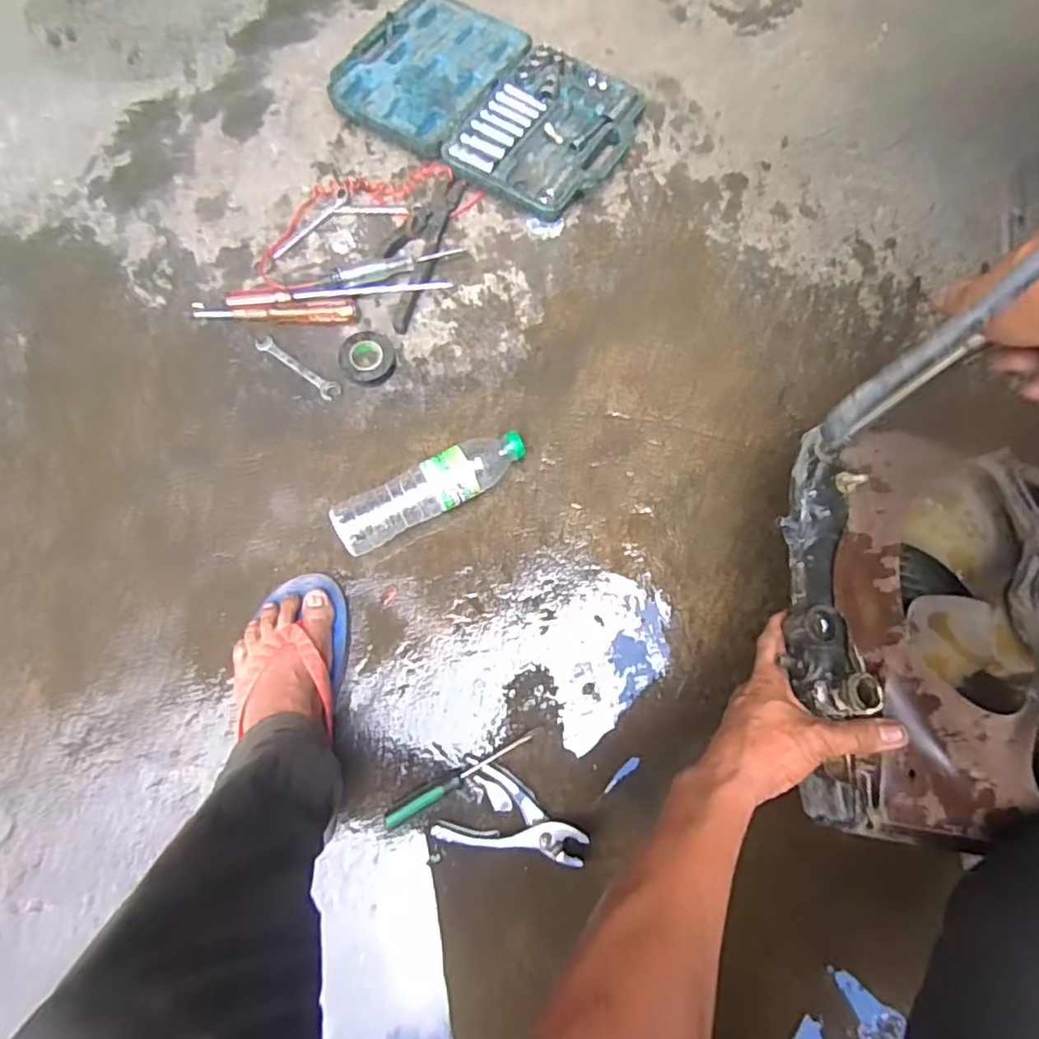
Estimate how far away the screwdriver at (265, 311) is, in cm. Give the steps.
Edges: (193, 318), (358, 311)
Physical span parallel to the image plane ≈ 19.9 cm
Span in pixels = √((358 − 193)² + (318 − 311)²) = 165 px
Focal length ≈ 630 px
Depth = focal length × physical span ÷ span in pixels = 630 × 19.9 ÷ 165 = 76.0 cm
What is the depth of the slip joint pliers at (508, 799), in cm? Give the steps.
Edges: (427, 834), (590, 840)
Physical span parallel to the image plane ≈ 16.1 cm
Span in pixels = √((590 − 427)² + (840 − 834)²) = 163 px
Depth = focal length × physical span ÷ span in pixels = 630 × 16.1 ÷ 163 = 62.2 cm
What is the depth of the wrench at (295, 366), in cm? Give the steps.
Edges: (257, 340), (338, 396)
Physical span parallel to the image plane ≈ 11.8 cm
Span in pixels = √((338 − 257)² + (396 − 340)²) = 98 px
Depth = focal length × physical span ÷ span in pixels = 630 × 11.8 ÷ 98 = 75.9 cm
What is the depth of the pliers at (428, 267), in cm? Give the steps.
Edges: (457, 179), (396, 333)
Physical span parallel to the image plane ≈ 21.0 cm
Span in pixels = √((457 − 396)² + (333 − 179)²) = 166 px
Depth = focal length × physical span ÷ span in pixels = 630 × 21.0 ÷ 166 = 79.7 cm
